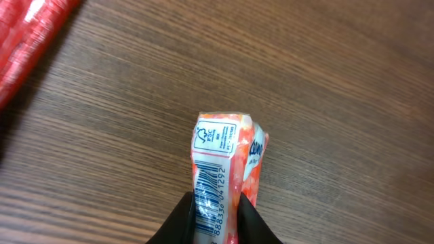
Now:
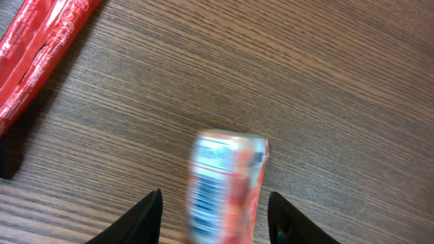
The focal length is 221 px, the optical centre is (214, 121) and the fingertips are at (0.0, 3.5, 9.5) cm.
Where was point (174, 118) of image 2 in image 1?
[155, 114]
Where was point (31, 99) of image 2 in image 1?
[10, 97]
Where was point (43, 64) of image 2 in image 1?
[21, 61]
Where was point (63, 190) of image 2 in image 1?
[44, 186]
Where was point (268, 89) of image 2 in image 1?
[246, 84]
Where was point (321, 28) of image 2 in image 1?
[295, 26]
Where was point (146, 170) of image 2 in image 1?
[127, 164]
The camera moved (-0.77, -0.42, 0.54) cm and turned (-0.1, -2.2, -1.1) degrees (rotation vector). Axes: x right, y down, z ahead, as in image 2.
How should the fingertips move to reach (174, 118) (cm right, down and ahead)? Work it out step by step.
Same point in image 1: (155, 114)
Lens distortion: small
Without the rotation = (155, 114) rotated by (0.1, 2.2, 1.1) degrees = (164, 113)
Disparity in x = 164 - 174 = -10 px
Pixels from centre = 164 - 214 = -50 px
Depth = (focal length * move right - pixels from centre * move ahead) / disparity = (221 * (-0.77) - (-50) * 0.54) / (-10) = (-170.17 - (-27)) / (-10) = -143.17 / (-10) = 14.3 cm
Right of the camera = (x - centre x) * depth / focal length = (174 - 214) * 14.3 / 221 = -2.6 cm
Down from the camera = (y - centre y) * depth / focal length = (118 - 121) * 14.3 / 221 = -0.2 cm
Offset = (right, down, depth) - fingertips = (-2.6, -0.2, 14.3) - (0.0, 3.5, 9.5) = (-2.6, -3.7, 4.8) cm
Would the fingertips close on that exact spot? no
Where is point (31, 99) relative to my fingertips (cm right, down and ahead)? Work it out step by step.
Same point in image 1: (10, 97)
Lens distortion: small
Without the rotation = (10, 97) rotated by (0.1, 2.2, 1.1) degrees = (26, 94)
Disparity in x = 26 - 31 = -5 px, too small to triangulate
Depth by eye ≈ 11.9 cm
Right of the camera = (x - centre x) * depth / focal length = (31 - 214) * 11.9 / 221 = -9.9 cm
Down from the camera = (y - centre y) * depth / focal length = (99 - 121) * 11.9 / 221 = -1.2 cm
Offset = (right, down, depth) - fingertips = (-9.9, -1.2, 11.9) - (0.0, 3.5, 9.5) = (-9.9, -4.7, 2.4) cm
Would the fingertips close on that exact spot? no
